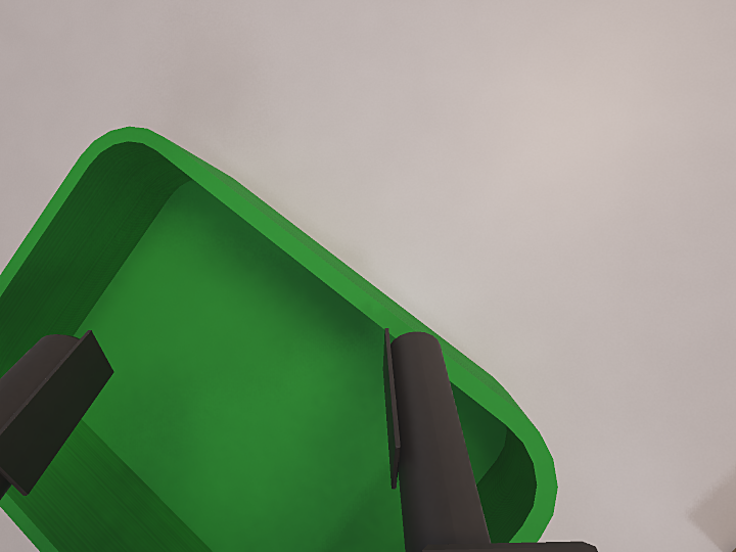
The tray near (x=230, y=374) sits 15.2 cm from the camera.
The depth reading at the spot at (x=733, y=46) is 13.0 cm.
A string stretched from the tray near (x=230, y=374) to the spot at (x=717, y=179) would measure 19.3 cm.
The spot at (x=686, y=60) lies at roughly 13.2 cm from the camera.
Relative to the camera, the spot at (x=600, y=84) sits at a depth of 13.7 cm.
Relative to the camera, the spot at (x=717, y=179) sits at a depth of 12.9 cm.
